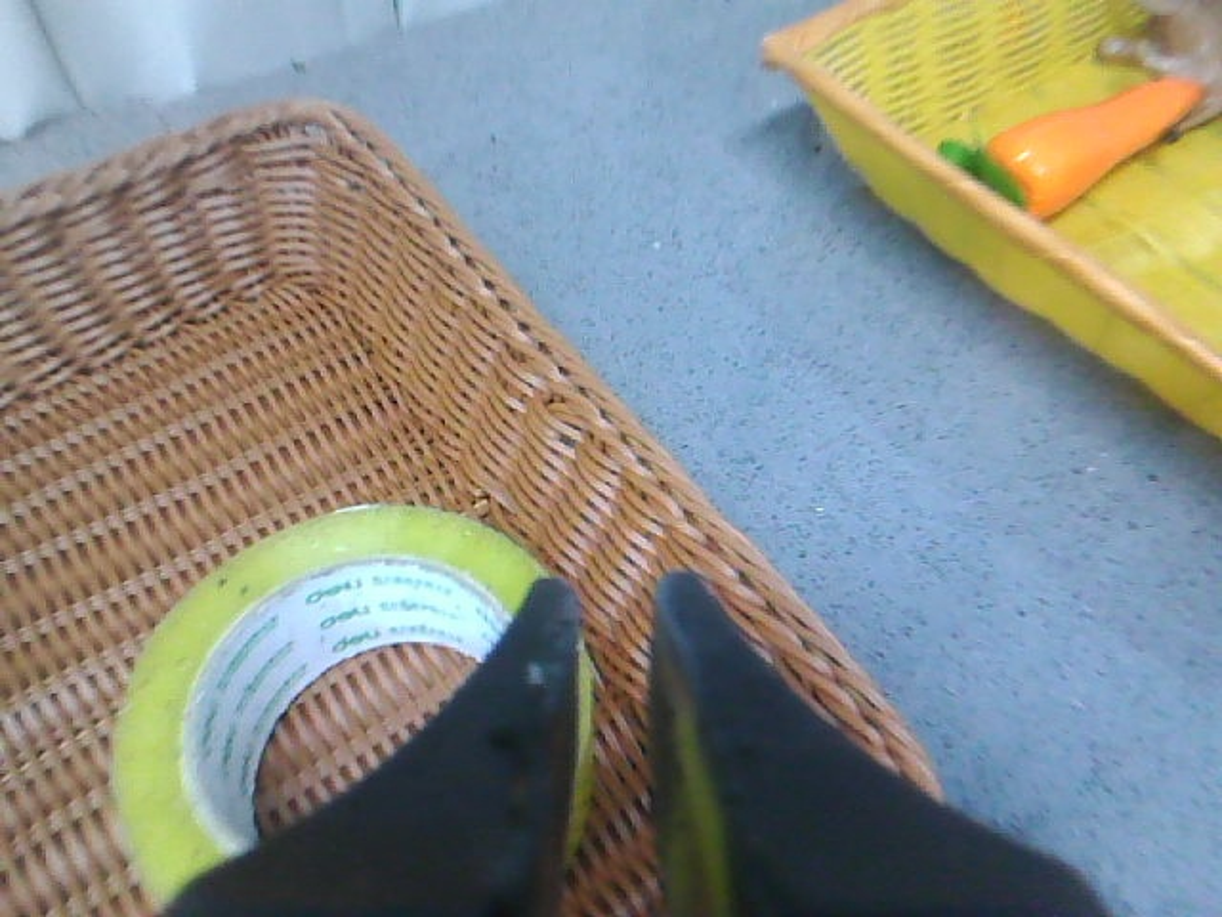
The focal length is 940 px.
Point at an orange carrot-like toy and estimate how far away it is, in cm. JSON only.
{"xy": [1045, 161], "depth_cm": 38.3}
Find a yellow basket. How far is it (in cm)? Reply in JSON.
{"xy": [902, 75], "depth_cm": 42.3}
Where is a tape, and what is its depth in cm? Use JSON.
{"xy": [354, 581], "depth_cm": 25.1}
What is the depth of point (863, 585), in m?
0.315
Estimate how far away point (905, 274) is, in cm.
40.4
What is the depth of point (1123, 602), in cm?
31.3
